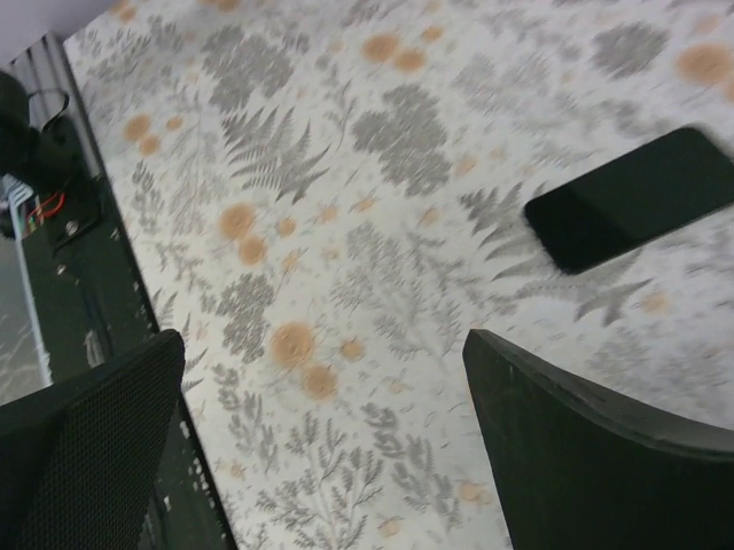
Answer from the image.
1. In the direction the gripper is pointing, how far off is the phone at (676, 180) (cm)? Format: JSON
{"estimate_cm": 21.3}
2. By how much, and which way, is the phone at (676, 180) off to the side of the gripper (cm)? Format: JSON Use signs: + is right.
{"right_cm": 26.2}
